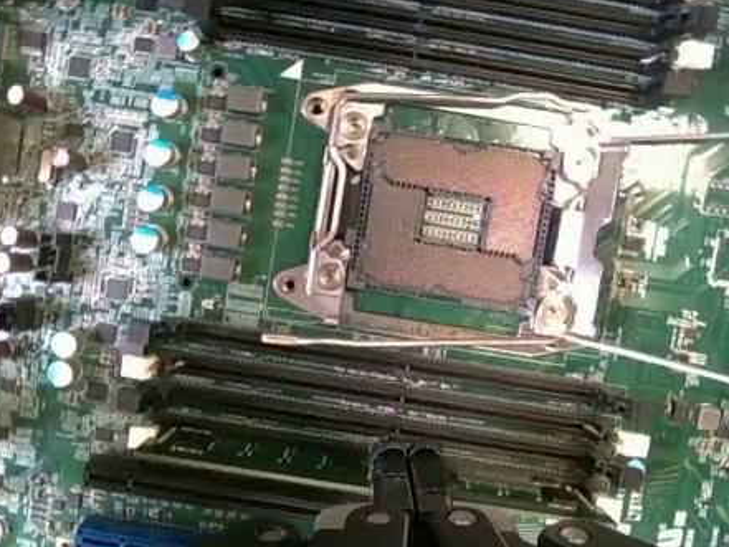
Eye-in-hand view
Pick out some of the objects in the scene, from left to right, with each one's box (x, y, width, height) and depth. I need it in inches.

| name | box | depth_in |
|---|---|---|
| silver cylindrical capacitor | [7, 84, 43, 30] | 7.7 |
| silver cylindrical capacitor | [50, 329, 36, 31] | 7.8 |
| silver cylindrical capacitor | [51, 145, 37, 27] | 7.5 |
| black RAM slot | [86, 453, 281, 63] | 7.9 |
| silver cylindrical capacitor | [136, 183, 38, 30] | 7.7 |
| black RAM slot | [152, 321, 483, 97] | 7.8 |
| black RAM slot | [159, 377, 439, 86] | 8.0 |
| black RAM slot | [175, 354, 432, 87] | 8.0 |
| black RAM slot | [218, 21, 442, 81] | 7.8 |

